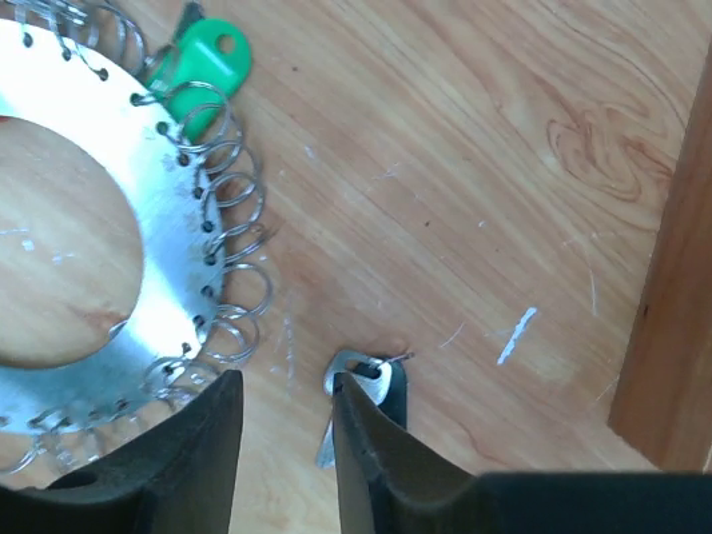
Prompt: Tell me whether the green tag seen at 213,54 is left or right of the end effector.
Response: left

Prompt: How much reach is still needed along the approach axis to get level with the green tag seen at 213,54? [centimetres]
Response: approximately 9.1 cm

